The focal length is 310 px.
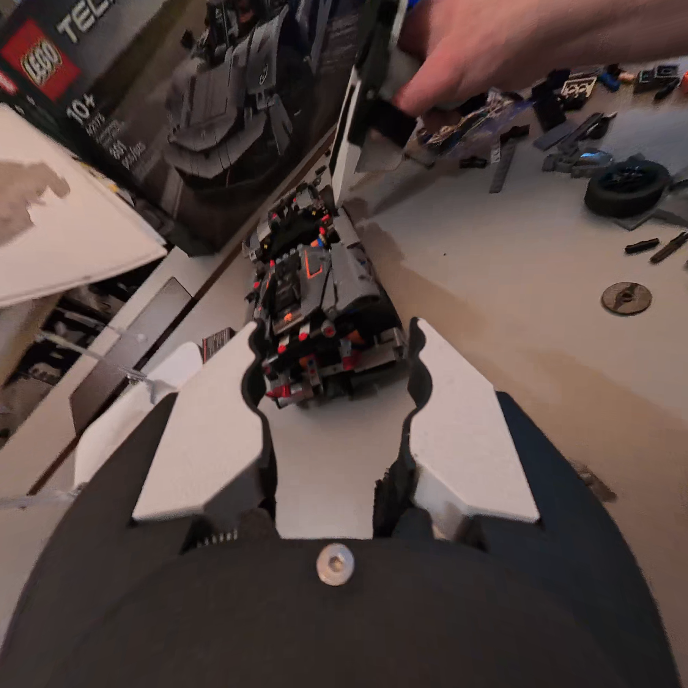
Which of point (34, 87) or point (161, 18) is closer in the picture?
point (34, 87)

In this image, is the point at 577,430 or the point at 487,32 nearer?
the point at 577,430

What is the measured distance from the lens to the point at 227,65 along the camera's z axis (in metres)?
0.358

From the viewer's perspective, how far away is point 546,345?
0.213 meters

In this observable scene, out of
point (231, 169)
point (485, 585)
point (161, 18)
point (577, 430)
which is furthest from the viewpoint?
point (231, 169)

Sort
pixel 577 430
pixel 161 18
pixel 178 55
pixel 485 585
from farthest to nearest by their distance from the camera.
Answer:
pixel 178 55 > pixel 161 18 > pixel 577 430 > pixel 485 585

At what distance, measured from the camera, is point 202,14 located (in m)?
0.324

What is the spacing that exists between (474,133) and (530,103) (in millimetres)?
51

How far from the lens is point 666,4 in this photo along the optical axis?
0.605ft

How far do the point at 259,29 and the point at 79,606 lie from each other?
0.511 metres

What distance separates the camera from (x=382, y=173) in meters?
0.371

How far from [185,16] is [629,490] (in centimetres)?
53.8

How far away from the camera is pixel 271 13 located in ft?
1.177

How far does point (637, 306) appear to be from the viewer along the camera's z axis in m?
0.199

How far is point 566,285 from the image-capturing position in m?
0.225

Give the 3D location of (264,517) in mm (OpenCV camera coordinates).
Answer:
(-15, 33, 57)

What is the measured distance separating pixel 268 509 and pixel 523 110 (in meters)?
0.438

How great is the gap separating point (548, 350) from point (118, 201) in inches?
14.91

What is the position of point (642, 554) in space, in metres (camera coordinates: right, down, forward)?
(0.149, 0.106, 0.152)

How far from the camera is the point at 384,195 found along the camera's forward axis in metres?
0.354

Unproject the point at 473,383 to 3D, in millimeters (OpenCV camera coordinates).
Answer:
(39, 13, 93)

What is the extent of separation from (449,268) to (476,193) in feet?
0.280

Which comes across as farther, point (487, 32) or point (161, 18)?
point (161, 18)
